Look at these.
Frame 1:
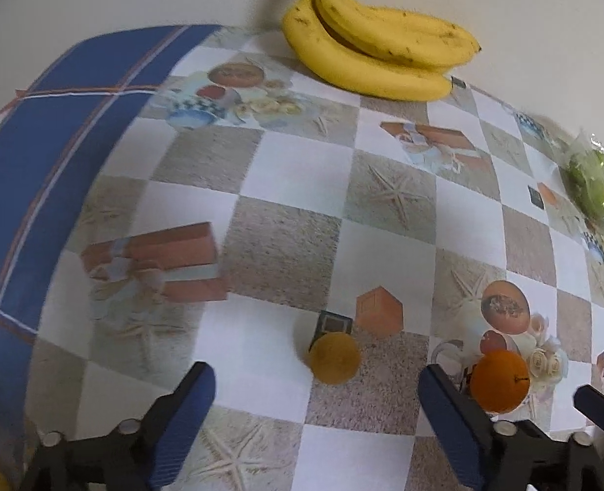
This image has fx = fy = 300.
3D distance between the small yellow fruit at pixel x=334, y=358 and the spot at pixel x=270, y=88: 22.3 centimeters
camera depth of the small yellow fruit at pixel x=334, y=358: 13.4 centimeters
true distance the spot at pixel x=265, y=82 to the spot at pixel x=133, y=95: 12.6 centimeters
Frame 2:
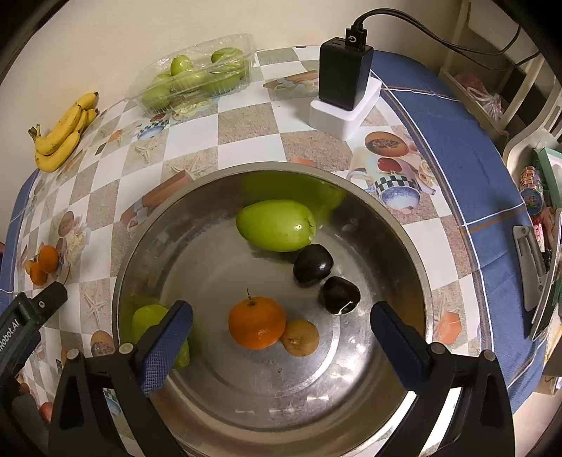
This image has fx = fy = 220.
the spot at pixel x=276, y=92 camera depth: 23.0 centimeters
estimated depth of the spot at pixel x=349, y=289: 13.4 centimeters
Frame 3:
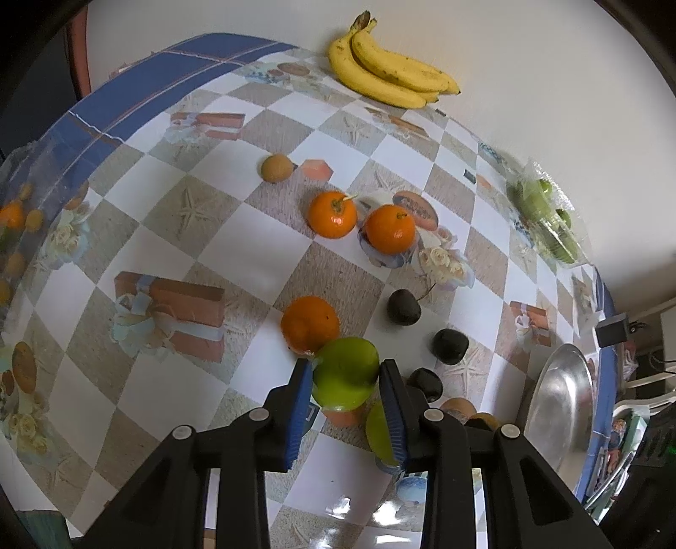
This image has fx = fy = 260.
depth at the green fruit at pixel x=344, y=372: 11.9 centimeters
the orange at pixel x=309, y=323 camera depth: 14.7 centimeters
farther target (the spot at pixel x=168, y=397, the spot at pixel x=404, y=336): the spot at pixel x=404, y=336
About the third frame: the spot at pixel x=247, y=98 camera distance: 22.6 centimeters
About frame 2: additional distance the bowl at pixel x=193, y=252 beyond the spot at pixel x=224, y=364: 2.6 centimeters
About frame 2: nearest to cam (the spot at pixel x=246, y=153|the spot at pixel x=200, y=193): the spot at pixel x=200, y=193
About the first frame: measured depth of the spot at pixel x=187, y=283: 16.2 centimeters
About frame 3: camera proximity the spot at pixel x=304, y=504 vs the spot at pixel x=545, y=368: the spot at pixel x=304, y=504
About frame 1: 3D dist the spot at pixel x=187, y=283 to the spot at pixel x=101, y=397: 8.8 centimeters
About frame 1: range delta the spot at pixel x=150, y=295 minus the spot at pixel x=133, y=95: -7.0 centimeters
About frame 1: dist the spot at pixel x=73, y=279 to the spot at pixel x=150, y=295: 6.2 centimeters
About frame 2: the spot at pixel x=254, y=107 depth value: 22.2 centimeters
